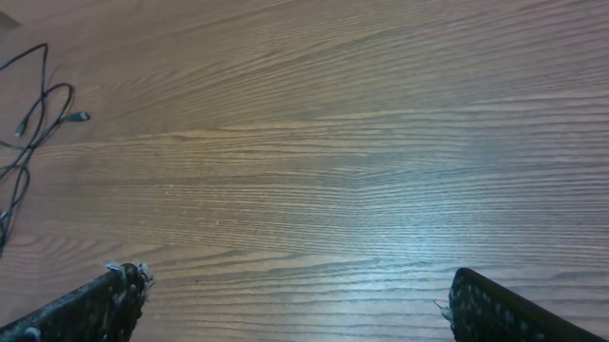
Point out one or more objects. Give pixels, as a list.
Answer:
- cables (45, 70)

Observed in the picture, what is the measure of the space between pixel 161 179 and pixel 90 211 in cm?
13.1

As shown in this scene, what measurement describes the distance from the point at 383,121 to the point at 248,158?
0.561 feet

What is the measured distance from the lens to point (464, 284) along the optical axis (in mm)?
88

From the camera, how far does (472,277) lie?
85 mm

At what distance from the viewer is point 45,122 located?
59.6 centimetres

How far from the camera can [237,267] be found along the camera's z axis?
1.130 feet

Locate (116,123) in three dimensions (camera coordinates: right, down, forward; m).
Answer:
(-0.311, -0.076, 0.515)

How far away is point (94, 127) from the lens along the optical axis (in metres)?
0.53

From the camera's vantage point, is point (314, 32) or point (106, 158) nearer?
point (314, 32)

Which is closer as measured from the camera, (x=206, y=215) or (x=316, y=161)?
(x=316, y=161)

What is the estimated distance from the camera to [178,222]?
395 mm

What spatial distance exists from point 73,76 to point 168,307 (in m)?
0.54

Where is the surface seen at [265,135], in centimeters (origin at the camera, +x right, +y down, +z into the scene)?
(-4.6, -4.4, 39.7)

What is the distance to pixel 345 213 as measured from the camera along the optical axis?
0.32 metres

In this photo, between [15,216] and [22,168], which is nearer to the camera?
[15,216]

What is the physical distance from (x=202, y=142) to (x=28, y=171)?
382mm

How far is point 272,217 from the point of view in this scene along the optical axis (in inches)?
13.84
